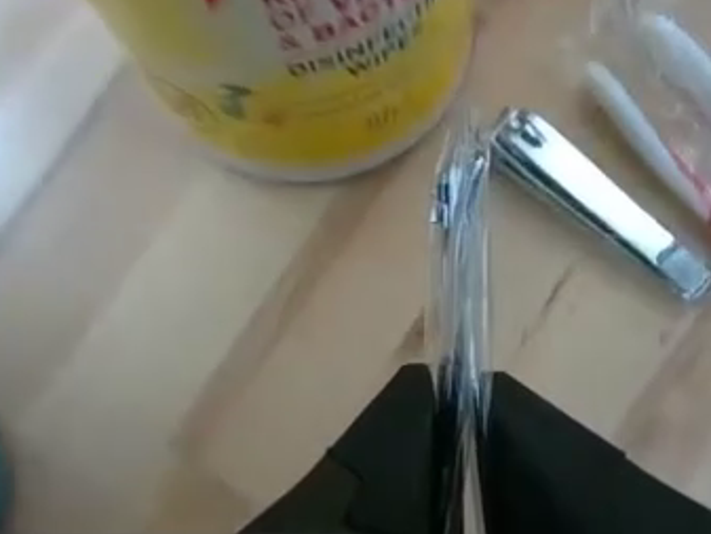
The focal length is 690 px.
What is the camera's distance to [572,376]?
193 millimetres

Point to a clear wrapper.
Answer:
(460, 252)

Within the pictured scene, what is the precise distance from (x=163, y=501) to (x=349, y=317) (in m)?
0.076

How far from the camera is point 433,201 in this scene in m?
0.218

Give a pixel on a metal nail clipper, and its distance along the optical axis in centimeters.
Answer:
(598, 207), 20.1 centimeters

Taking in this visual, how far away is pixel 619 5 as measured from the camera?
0.762ft

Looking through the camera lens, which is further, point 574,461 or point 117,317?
point 117,317

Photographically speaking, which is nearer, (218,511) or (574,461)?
(574,461)

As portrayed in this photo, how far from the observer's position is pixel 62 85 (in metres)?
0.259

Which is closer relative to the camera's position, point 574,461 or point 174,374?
point 574,461

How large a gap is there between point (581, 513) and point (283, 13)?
12.3 cm

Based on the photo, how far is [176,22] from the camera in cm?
15.4

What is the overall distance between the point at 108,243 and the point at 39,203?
3.2cm

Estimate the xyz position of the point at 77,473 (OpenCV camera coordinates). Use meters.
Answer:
(-0.083, 0.062, 0.207)

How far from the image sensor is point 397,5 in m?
0.161

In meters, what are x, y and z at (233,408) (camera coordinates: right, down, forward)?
(-0.036, 0.042, 0.206)

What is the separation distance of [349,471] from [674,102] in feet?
0.635

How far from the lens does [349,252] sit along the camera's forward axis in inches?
8.57

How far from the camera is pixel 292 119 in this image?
0.188 metres
